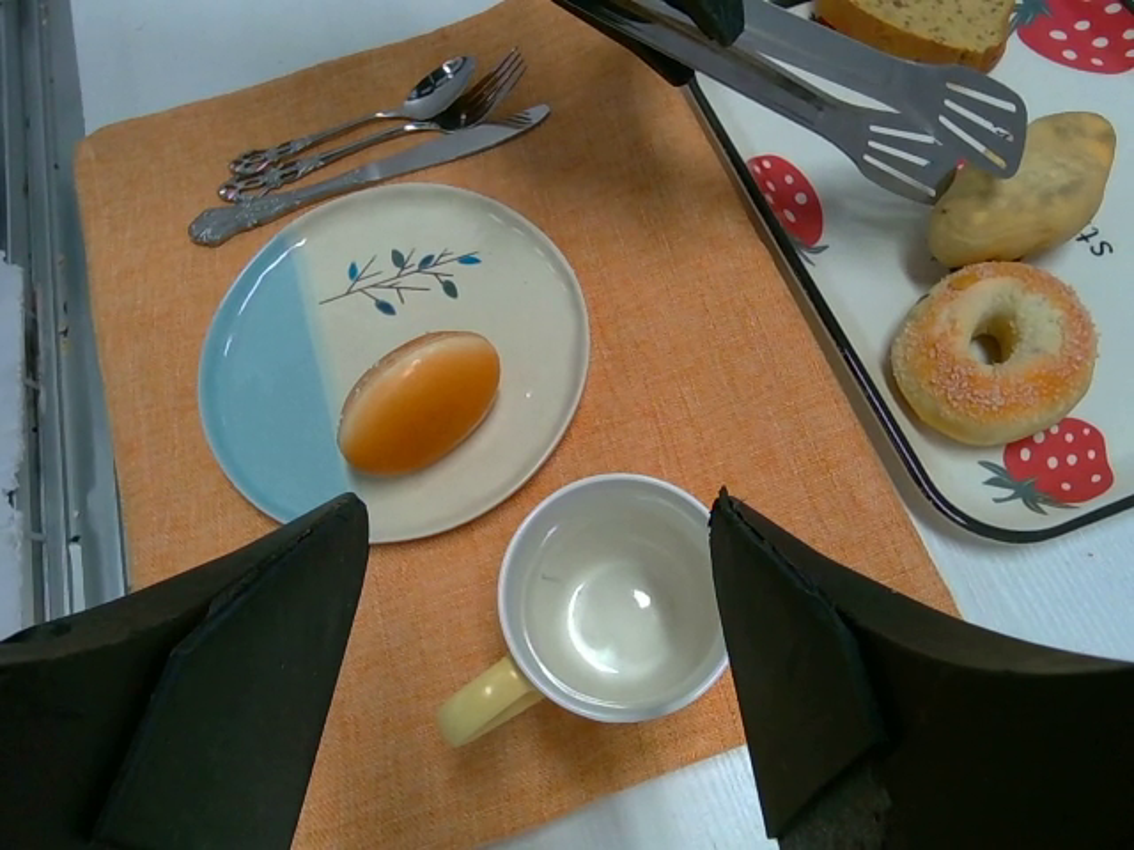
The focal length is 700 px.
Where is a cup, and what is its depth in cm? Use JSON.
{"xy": [612, 594], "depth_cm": 31.7}
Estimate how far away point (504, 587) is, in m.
0.230
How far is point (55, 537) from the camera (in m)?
0.371
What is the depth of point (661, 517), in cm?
25.9
